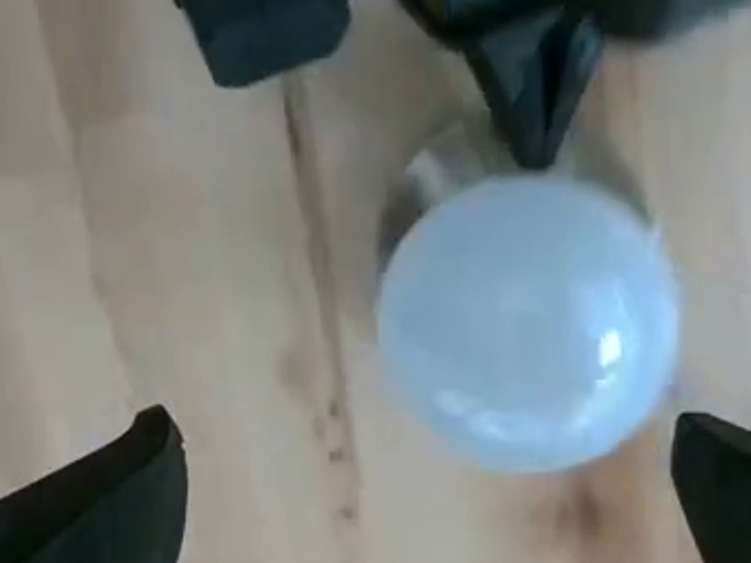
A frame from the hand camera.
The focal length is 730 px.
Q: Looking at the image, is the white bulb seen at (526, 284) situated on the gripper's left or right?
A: Easy: right.
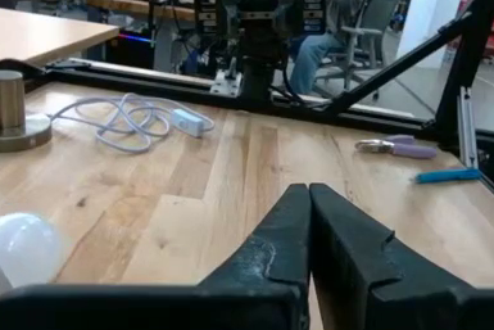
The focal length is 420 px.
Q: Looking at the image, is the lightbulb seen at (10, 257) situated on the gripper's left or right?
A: Easy: left.
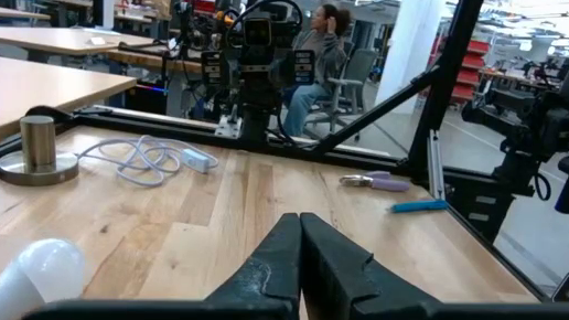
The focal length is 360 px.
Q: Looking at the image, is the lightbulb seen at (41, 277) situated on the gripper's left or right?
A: Easy: left.
